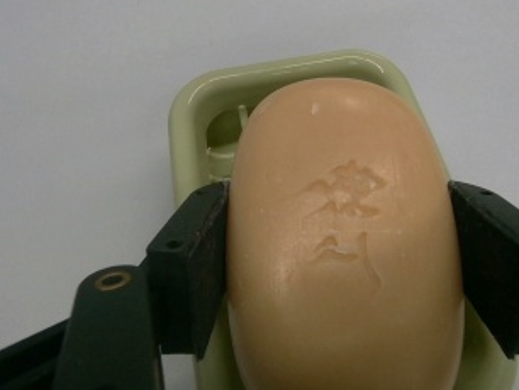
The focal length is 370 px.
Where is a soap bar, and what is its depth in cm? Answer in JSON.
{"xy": [346, 306], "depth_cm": 7.2}
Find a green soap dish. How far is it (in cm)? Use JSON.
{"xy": [216, 100], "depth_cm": 13.2}
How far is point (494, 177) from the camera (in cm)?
15.3
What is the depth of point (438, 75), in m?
0.173
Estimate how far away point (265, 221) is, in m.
0.079
